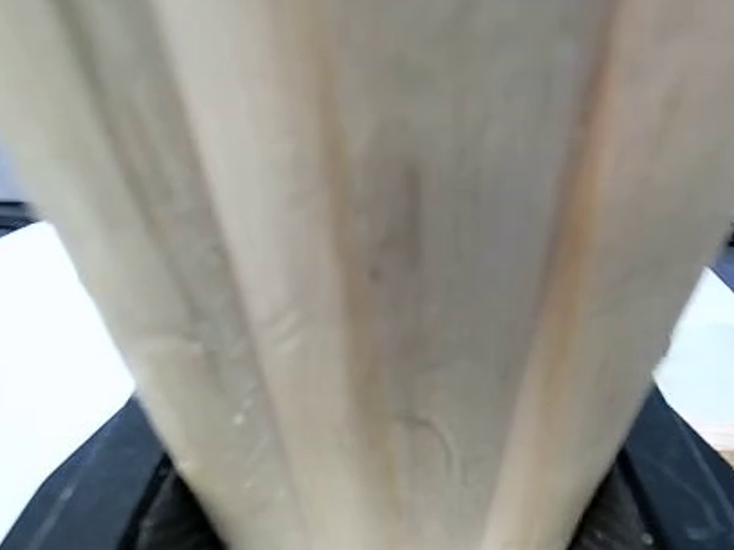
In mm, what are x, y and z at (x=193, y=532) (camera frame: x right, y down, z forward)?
(-20, 30, 65)

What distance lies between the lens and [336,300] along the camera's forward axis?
0.062m

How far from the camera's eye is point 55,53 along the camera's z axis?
0.072m

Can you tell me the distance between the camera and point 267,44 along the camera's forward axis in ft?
0.177

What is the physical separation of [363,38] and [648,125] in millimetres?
31

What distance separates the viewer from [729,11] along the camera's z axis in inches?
2.08

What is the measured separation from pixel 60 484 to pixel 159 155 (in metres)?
0.038

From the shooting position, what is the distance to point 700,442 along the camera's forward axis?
6.2 cm

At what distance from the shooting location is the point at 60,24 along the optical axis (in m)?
0.071

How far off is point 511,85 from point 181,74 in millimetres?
34

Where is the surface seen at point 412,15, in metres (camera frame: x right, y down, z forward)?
(0.004, -0.025, 0.052)

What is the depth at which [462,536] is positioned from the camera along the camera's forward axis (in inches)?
2.57

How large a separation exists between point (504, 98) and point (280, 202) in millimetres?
26

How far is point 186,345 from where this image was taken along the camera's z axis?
67 mm

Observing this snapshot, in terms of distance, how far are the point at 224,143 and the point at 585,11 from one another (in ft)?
0.128

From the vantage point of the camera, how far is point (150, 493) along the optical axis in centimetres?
6.3

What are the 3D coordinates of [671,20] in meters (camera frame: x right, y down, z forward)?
(0.031, -0.026, 0.053)

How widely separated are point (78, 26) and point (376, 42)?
0.129 feet
